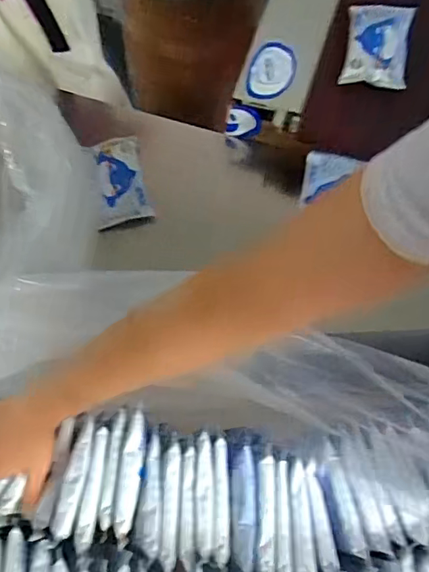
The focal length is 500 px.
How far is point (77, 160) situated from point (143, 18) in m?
0.652

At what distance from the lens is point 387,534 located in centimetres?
47.5

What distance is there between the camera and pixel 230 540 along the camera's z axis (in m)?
0.463

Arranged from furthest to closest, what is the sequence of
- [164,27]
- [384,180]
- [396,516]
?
[164,27], [396,516], [384,180]

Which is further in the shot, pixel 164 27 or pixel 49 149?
pixel 164 27

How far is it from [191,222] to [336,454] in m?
0.618

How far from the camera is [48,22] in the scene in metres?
0.861

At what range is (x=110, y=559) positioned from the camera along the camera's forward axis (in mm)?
456

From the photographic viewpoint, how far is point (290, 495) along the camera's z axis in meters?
0.480

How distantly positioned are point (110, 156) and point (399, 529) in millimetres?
639

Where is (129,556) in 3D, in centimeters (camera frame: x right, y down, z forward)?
(-8.3, 26.6, 45.8)

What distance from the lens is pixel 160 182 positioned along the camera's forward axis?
0.945 m

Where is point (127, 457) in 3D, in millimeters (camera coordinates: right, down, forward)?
(-87, 173, 482)

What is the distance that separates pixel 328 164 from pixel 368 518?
0.481 m

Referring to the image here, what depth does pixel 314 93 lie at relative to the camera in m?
0.759

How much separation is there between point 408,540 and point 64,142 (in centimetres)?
69.5

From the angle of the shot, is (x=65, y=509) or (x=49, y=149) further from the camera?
(x=49, y=149)

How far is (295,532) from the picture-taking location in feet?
1.546

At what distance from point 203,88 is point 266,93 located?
771 mm

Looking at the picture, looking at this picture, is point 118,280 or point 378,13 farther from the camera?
point 378,13

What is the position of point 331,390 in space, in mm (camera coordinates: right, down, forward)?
(118, 107, 504)

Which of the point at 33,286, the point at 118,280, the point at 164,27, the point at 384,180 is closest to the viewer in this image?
the point at 384,180

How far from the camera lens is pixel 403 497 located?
19.05 inches
